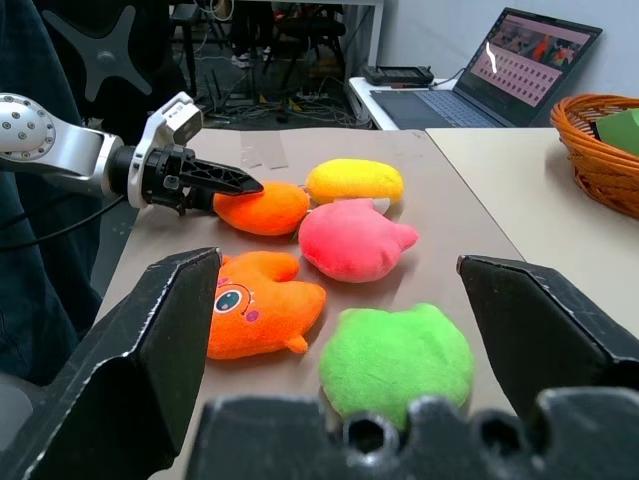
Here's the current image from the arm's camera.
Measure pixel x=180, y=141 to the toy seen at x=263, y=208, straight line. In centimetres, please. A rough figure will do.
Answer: About 11 cm, straight-line.
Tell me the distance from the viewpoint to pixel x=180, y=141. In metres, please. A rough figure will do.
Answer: It's 0.40 m away.
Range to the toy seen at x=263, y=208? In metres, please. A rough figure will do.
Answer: Close to 0.37 m.
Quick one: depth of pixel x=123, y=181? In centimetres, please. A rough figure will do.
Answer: Depth: 37 cm.
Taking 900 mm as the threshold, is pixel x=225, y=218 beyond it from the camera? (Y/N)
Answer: N.
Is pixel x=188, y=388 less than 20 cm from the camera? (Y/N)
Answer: Y.
